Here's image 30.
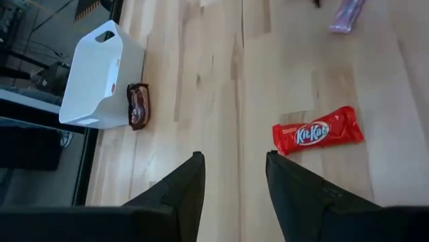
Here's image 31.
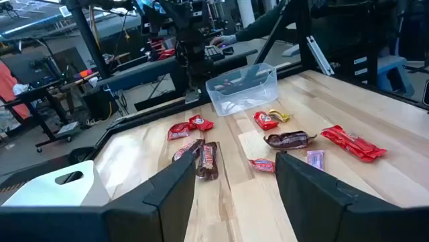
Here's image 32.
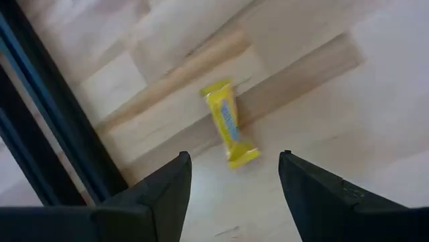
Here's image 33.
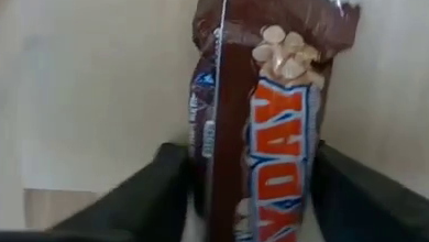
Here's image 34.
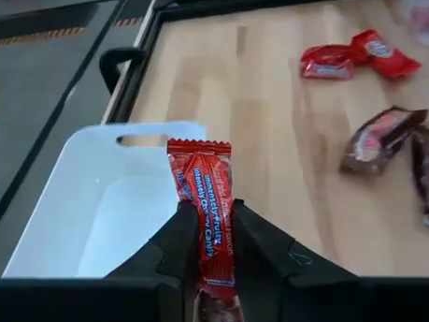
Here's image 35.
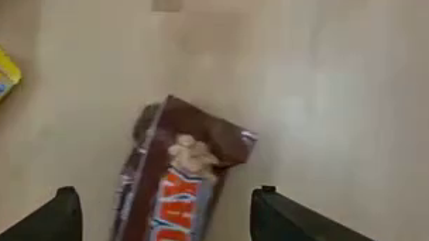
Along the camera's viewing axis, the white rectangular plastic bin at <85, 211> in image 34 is 29.4 cm out.
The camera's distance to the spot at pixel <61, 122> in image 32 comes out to 18.2 cm.
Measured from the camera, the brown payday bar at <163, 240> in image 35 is 14.6 cm away.
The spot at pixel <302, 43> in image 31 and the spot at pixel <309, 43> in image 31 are 2.5 cm apart.
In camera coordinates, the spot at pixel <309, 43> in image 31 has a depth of 69.3 cm.
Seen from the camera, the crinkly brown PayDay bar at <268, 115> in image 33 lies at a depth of 8.1 cm.
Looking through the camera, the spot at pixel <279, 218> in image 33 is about 8.8 cm away.
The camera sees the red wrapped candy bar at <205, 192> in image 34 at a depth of 10.3 cm.
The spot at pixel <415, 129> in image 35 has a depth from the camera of 17.7 cm.
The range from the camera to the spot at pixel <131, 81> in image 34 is 43.9 cm.
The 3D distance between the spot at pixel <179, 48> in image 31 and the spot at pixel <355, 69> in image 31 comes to 60.9 cm.
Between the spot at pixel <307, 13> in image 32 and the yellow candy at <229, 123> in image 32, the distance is 8.6 cm.
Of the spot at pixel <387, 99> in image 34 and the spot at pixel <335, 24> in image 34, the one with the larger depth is the spot at pixel <335, 24> in image 34.
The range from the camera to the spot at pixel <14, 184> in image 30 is 280.8 cm.
